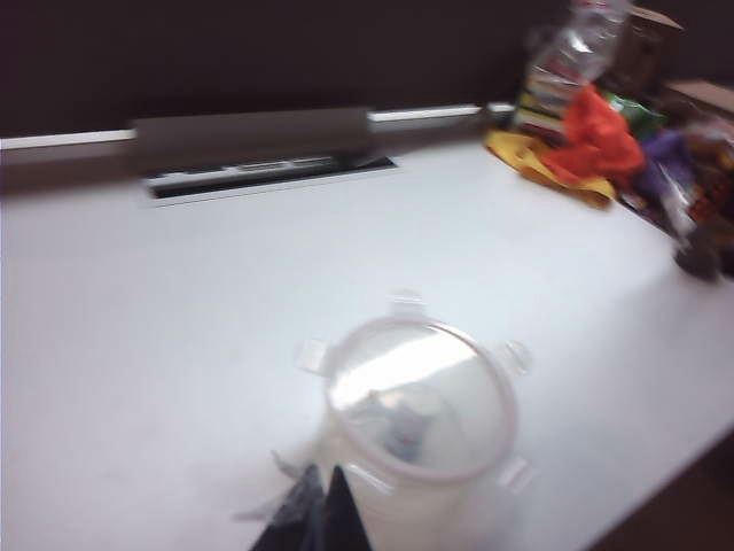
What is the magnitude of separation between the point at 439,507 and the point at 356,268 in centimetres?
28.6

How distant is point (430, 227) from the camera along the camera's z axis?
0.716m

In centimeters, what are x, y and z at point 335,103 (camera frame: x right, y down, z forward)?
(-6.3, -26.4, 79.5)

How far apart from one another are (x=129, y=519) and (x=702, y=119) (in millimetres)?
1124

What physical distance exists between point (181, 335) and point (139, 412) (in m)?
0.085

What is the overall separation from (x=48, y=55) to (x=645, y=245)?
0.835 metres

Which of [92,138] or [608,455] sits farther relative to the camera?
[92,138]

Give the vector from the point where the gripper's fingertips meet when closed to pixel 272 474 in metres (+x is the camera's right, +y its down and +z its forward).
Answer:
(-0.073, 0.118, 0.318)

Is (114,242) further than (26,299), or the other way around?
(114,242)

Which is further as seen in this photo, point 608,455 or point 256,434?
point 608,455

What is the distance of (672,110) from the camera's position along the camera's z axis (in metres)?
1.064

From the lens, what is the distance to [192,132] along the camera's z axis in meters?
0.671

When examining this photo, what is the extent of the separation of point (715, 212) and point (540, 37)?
0.429 m

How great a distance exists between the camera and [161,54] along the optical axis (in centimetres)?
60.4

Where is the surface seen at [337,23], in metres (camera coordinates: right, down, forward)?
(-0.052, -0.338, 0.697)

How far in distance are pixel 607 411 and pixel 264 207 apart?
18.16 inches

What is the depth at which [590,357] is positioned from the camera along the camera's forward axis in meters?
0.601

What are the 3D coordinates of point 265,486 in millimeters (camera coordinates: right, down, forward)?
(-86, 162, 405)

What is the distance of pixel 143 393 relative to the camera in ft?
1.436

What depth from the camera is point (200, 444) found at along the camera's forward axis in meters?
0.417

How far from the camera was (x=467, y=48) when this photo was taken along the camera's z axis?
2.821ft

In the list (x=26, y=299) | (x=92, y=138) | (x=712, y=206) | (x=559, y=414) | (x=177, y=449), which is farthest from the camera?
(x=712, y=206)

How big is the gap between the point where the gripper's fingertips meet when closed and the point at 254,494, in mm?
340

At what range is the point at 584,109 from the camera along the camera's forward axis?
87.1 cm

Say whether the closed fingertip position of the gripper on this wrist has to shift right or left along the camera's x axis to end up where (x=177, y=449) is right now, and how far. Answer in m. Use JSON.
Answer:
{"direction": "left", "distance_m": 0.147}

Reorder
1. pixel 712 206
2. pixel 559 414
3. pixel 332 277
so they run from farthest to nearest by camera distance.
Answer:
pixel 712 206, pixel 332 277, pixel 559 414

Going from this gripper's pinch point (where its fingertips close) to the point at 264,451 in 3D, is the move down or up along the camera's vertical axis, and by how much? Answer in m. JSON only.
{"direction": "down", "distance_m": 0.104}
